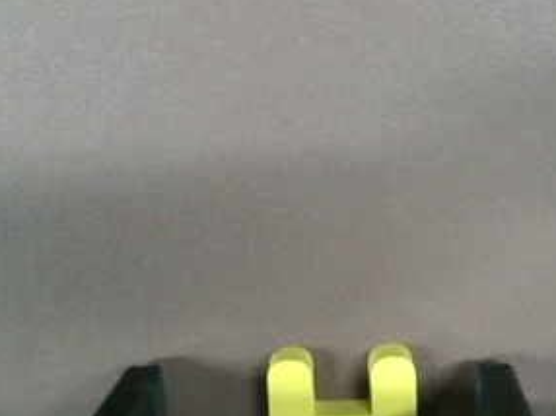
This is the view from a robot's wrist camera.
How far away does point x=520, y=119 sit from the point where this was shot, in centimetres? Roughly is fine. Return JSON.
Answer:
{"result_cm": 15}
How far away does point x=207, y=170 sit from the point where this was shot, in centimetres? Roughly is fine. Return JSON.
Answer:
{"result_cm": 16}
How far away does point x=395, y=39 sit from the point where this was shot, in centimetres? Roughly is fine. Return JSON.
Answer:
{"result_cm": 15}
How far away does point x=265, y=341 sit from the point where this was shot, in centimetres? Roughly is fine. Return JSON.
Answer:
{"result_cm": 16}
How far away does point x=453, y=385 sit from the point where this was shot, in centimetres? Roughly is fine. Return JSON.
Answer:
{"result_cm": 16}
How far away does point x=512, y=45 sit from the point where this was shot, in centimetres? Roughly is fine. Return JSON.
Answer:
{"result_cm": 15}
